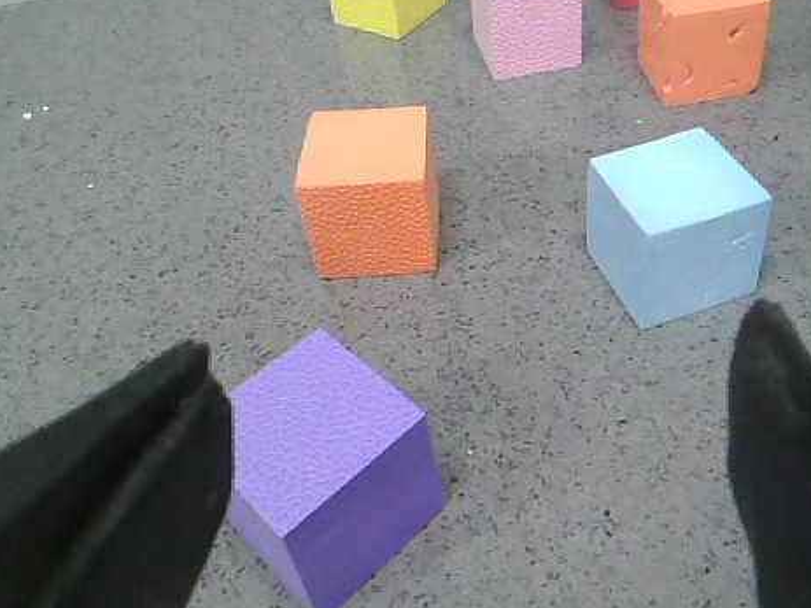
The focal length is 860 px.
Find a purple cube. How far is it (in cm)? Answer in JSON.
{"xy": [335, 475], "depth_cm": 27.6}
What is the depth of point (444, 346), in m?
0.39
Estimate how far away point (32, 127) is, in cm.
55.0
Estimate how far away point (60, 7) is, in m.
0.68
